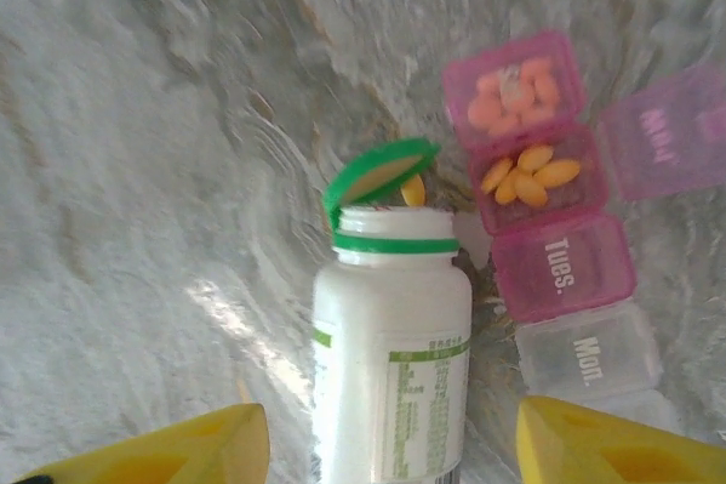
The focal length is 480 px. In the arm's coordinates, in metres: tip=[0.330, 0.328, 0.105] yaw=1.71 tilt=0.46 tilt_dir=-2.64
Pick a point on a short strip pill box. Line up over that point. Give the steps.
Short strip pill box: pixel (669, 138)
Going straight down, the gripper lands at: (414, 370)
Gap right in the image ≈ 0.065 m
Gap up in the image ≈ 0.059 m
Image right, in the arm's axes = (cos(yaw), sin(yaw)) = (cos(1.71), sin(1.71)) = (-0.139, 0.990)
Image up, in the arm's axes = (-sin(yaw), cos(yaw)) = (-0.990, -0.139)
Move = gap right × image right + gap up × image up = 0.065 × (-0.139, 0.990) + 0.059 × (-0.990, -0.139) = (-0.067, 0.056) m
New position = tip + move = (0.330, 0.328) + (-0.067, 0.056) = (0.263, 0.384) m
Distance to move = √((-0.067)² + 0.056²) = 0.087 m
Lined up before moving (within 0.02 m)? 0.087 ≥ 0.02, so no
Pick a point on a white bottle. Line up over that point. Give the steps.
White bottle: pixel (392, 303)
Going straight down, the gripper lands at: (414, 370)
Gap right in the image ≈ -0.006 m
Gap up in the image ≈ 0.018 m
Image right, in the arm's axes = (cos(yaw), sin(yaw)) = (cos(1.71), sin(1.71)) = (-0.139, 0.990)
Image up, in the arm's axes = (-sin(yaw), cos(yaw)) = (-0.990, -0.139)
Move = gap right × image right + gap up × image up = -0.006 × (-0.139, 0.990) + 0.018 × (-0.990, -0.139) = (-0.017, -0.008) m
New position = tip + move = (0.330, 0.328) + (-0.017, -0.008) = (0.313, 0.320) m
Distance to move = √((-0.017)² + (-0.008)²) = 0.019 m
Lined up before moving (within 0.02 m)? 0.019 < 0.02, so yes
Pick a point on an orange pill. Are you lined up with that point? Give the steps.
Orange pill: pixel (484, 114)
Going straight down, the gripper lands at: (414, 370)
Gap right in the image ≈ 0.021 m
Gap up in the image ≈ 0.074 m
Image right, in the arm's axes = (cos(yaw), sin(yaw)) = (cos(1.71), sin(1.71)) = (-0.139, 0.990)
Image up, in the arm's axes = (-sin(yaw), cos(yaw)) = (-0.990, -0.139)
Move = gap right × image right + gap up × image up = 0.021 × (-0.139, 0.990) + 0.074 × (-0.990, -0.139) = (-0.076, 0.011) m
New position = tip + move = (0.330, 0.328) + (-0.076, 0.011) = (0.254, 0.339) m
Distance to move = √((-0.076)² + 0.011²) = 0.077 m
Lined up (within 0.02 m)? 0.077 ≥ 0.02, so no
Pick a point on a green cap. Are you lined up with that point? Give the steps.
Green cap: pixel (387, 166)
Going straight down, the gripper lands at: (414, 370)
Gap right in the image ≈ -0.008 m
Gap up in the image ≈ 0.058 m
Image right, in the arm's axes = (cos(yaw), sin(yaw)) = (cos(1.71), sin(1.71)) = (-0.139, 0.990)
Image up, in the arm's axes = (-sin(yaw), cos(yaw)) = (-0.990, -0.139)
Move = gap right × image right + gap up × image up = -0.008 × (-0.139, 0.990) + 0.058 × (-0.990, -0.139) = (-0.056, -0.016) m
New position = tip + move = (0.330, 0.328) + (-0.056, -0.016) = (0.274, 0.312) m
Distance to move = √((-0.056)² + (-0.016)²) = 0.058 m
Lined up (within 0.02 m)? 0.058 ≥ 0.02, so no
